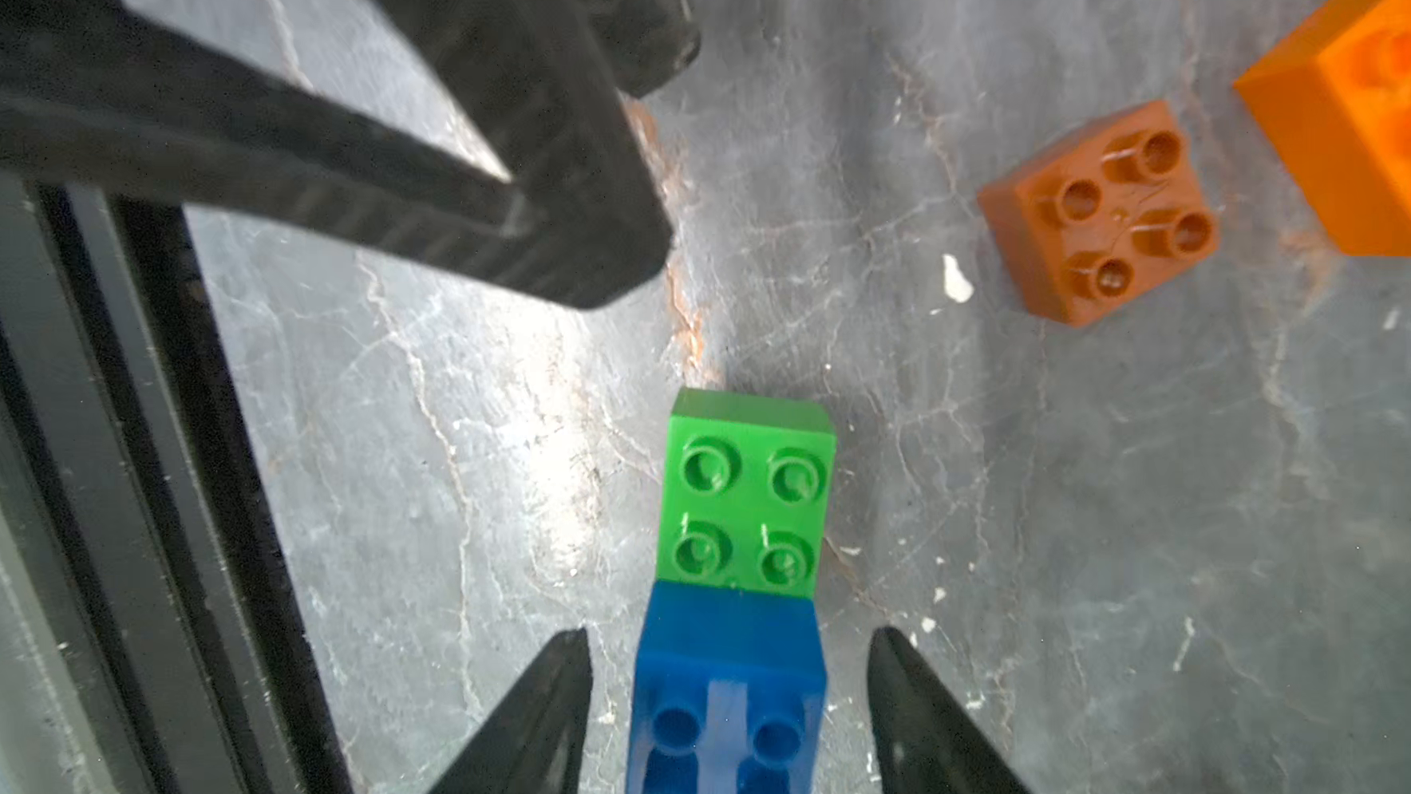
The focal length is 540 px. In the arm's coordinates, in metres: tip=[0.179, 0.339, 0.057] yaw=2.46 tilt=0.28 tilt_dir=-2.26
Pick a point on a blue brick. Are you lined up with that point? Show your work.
Blue brick: pixel (733, 662)
Going straight down, the gripper lands at: (729, 656)
Error right in the image ~ 0.001 m
Error up in the image ~ 0.006 m
Image right, in the arm's axes = (cos(yaw), sin(yaw)) = (cos(2.46), sin(2.46)) = (-0.777, 0.630)
Image up, in the arm's axes = (-sin(yaw), cos(yaw)) = (-0.630, -0.777)
Move = error right * image right + error up * image up = 0.001 * (-0.777, 0.630) + 0.006 * (-0.630, -0.777) = (-0.005, -0.004) m
Goal = tip + move = (0.179, 0.339) + (-0.005, -0.004) = (0.174, 0.335) m
Length of the move = sqrt((-0.005)**2 + (-0.004)**2) = 0.006 m
Lined up (within 0.02 m)? 0.006 < 0.02, so yes
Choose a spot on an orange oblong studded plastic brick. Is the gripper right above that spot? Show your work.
Orange oblong studded plastic brick: pixel (1100, 217)
Going straight down, the gripper lands at: (729, 656)
Error right in the image ~ 0.074 m
Error up in the image ~ 0.073 m
Image right, in the arm's axes = (cos(yaw), sin(yaw)) = (cos(2.46), sin(2.46)) = (-0.777, 0.630)
Image up, in the arm's axes = (-sin(yaw), cos(yaw)) = (-0.630, -0.777)
Move = error right * image right + error up * image up = 0.074 * (-0.777, 0.630) + 0.073 * (-0.630, -0.777) = (-0.103, -0.010) m
Goal = tip + move = (0.179, 0.339) + (-0.103, -0.010) = (0.076, 0.329) m
Length of the move = sqrt((-0.103)**2 + (-0.010)**2) = 0.103 m
Lined up (within 0.02 m)? 0.103 >= 0.02, so no
